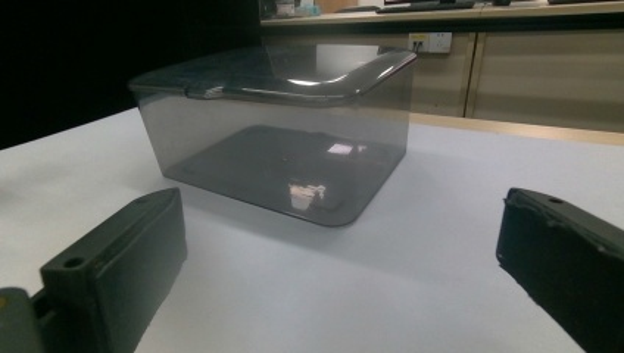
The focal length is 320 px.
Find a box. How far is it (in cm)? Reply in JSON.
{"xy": [275, 121], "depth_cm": 22.0}
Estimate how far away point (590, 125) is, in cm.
123.5
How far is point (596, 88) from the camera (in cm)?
117.1
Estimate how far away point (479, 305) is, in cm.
17.6
